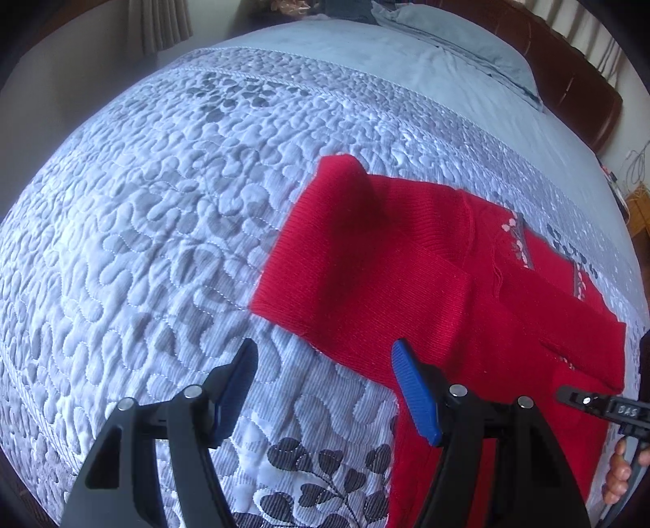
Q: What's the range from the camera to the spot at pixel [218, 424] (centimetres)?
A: 6.2
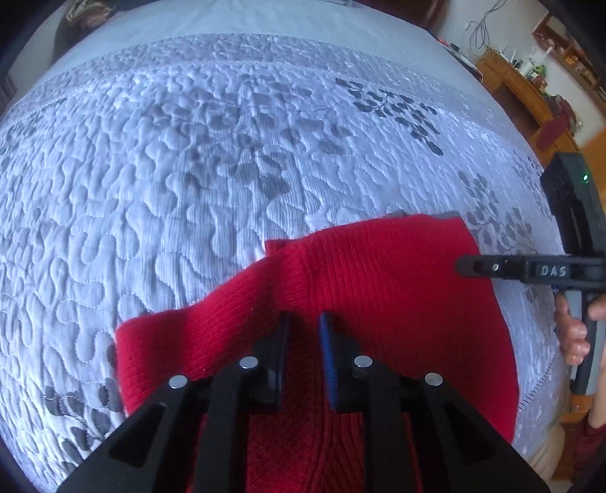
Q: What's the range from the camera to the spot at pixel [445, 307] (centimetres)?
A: 14.2
